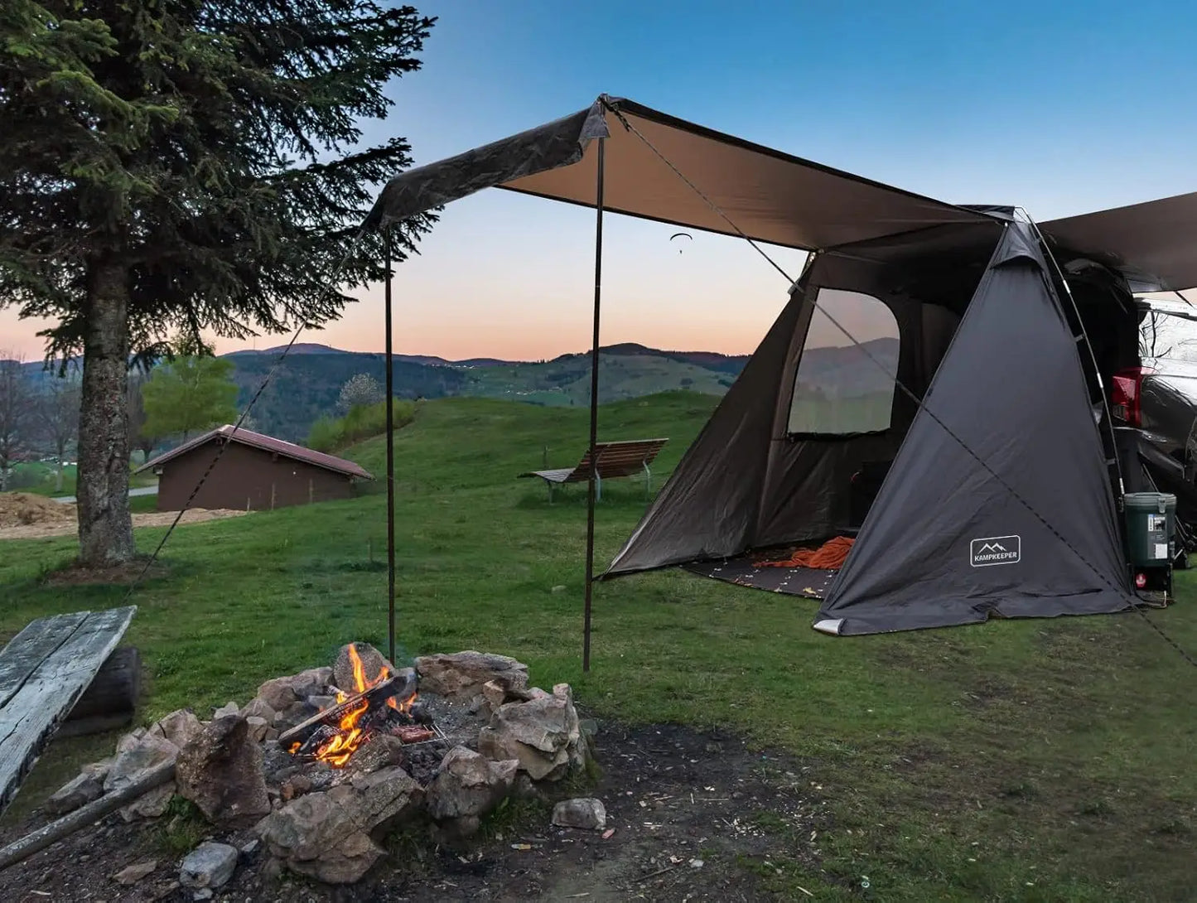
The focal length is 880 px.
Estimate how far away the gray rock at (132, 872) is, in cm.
243.0
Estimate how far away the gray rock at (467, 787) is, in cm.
266.0
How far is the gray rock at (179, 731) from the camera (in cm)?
319.9
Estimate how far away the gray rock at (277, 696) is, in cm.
344.1
